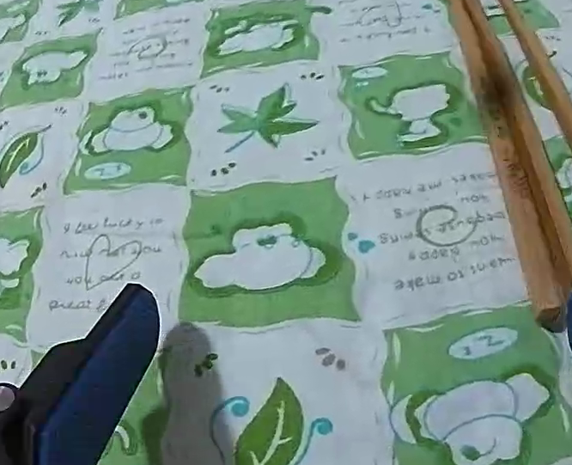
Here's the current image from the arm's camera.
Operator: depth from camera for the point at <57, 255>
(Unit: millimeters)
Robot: Somewhere near 149 mm.
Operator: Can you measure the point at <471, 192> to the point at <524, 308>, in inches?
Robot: It comes to 1.5 in.
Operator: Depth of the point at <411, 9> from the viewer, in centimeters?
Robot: 18.7 cm, roughly.
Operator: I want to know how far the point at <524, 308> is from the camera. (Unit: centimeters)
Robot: I'd estimate 12.0 cm.
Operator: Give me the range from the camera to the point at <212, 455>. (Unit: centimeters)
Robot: It's about 11.3 cm away.
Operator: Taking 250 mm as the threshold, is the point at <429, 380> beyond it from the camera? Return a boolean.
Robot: false
